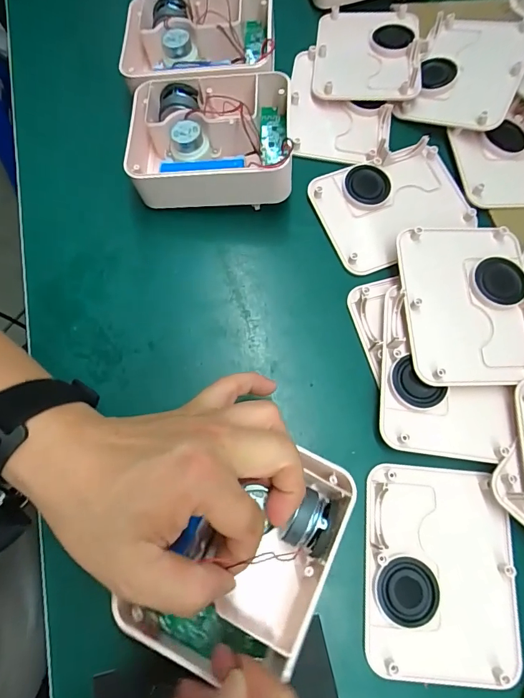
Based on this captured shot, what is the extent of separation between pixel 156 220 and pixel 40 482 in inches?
9.39

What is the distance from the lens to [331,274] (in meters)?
0.34

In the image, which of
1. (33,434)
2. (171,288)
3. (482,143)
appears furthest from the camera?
(482,143)

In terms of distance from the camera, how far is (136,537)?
183 mm

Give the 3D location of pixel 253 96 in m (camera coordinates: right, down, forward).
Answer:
(-0.007, -0.209, 0.342)

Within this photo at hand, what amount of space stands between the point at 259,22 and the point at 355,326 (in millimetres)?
295

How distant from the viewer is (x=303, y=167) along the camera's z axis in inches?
14.40

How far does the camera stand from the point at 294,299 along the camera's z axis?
0.33m

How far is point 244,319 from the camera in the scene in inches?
12.78

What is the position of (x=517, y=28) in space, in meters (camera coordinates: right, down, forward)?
(0.234, -0.294, 0.378)

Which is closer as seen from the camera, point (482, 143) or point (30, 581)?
point (30, 581)

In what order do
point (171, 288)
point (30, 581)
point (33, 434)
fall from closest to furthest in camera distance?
point (33, 434)
point (30, 581)
point (171, 288)

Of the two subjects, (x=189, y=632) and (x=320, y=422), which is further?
(x=320, y=422)

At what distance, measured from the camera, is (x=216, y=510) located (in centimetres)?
19.3

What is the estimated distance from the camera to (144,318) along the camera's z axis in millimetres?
322

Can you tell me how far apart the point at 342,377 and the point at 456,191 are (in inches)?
7.90

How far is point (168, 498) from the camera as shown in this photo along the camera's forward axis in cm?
18.5

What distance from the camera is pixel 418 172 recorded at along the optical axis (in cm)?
36.6

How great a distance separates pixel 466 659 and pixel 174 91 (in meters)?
0.45

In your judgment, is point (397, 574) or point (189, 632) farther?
point (397, 574)

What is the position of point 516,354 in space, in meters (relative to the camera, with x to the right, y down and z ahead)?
(0.182, 0.004, 0.295)

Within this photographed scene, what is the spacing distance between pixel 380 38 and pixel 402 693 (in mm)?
530

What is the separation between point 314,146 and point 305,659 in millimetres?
398
